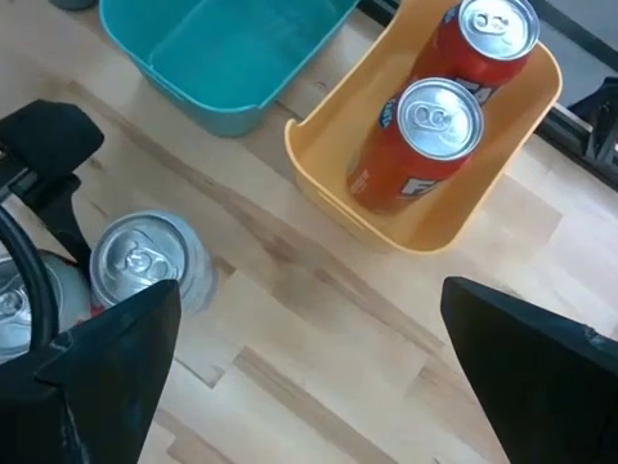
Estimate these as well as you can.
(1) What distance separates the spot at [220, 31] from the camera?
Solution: Depth: 38.6 cm.
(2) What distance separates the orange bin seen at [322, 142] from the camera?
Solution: Depth: 37.7 cm.
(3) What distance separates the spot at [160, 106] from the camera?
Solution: Depth: 36.7 cm.
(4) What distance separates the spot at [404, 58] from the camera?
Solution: Depth: 39.5 cm.
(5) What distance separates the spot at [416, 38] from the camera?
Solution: Depth: 37.9 cm.
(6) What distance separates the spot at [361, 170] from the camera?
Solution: Depth: 32.3 cm.
